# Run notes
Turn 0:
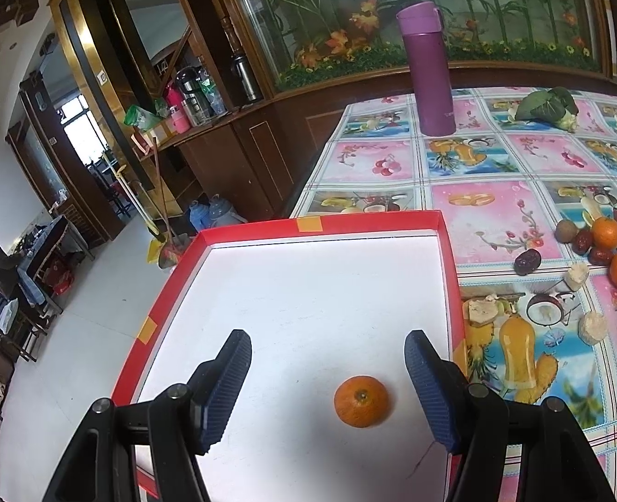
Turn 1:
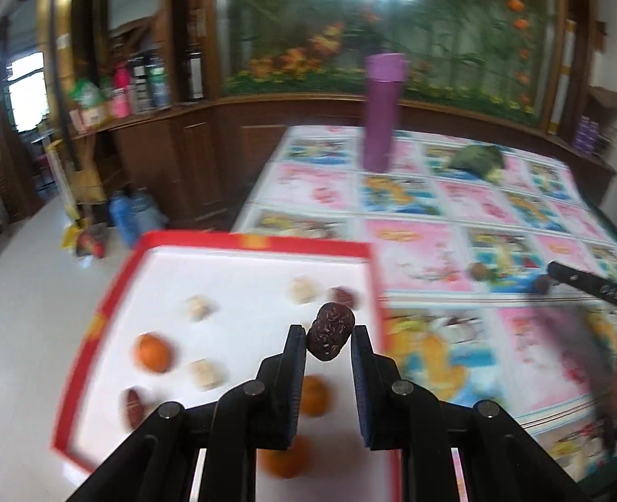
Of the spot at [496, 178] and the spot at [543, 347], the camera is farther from the spot at [496, 178].
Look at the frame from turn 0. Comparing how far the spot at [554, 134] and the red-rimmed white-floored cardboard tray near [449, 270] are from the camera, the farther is the spot at [554, 134].
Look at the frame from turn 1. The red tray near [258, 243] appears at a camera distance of 30.5 centimeters.
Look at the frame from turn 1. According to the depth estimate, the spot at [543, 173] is 52.0 centimeters from the camera.
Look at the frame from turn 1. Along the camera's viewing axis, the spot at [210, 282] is 28.2 centimeters out.
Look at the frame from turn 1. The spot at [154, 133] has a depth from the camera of 122.7 centimeters.
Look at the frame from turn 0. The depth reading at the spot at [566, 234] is 17.7 centimeters.
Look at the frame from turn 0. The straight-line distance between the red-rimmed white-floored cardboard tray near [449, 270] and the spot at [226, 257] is 23.0 centimeters.
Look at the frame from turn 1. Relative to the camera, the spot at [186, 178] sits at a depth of 141.9 centimeters.
